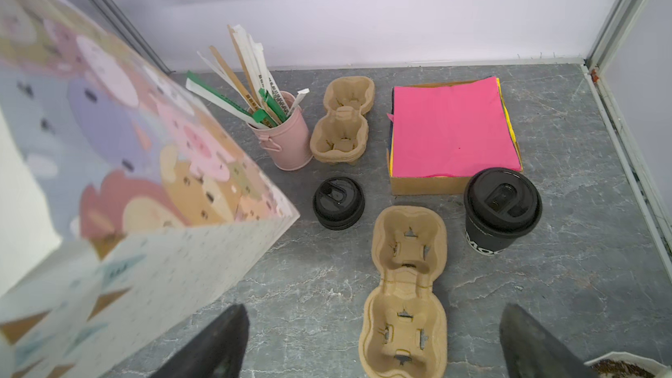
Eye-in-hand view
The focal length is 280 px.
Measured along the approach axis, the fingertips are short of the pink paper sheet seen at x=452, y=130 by 0.410 meters.
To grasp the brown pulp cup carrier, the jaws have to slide right.
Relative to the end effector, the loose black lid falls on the left.
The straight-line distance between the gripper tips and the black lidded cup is 0.283 meters.
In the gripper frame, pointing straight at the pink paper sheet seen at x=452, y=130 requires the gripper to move down.
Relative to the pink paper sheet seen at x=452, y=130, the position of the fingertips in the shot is lower.
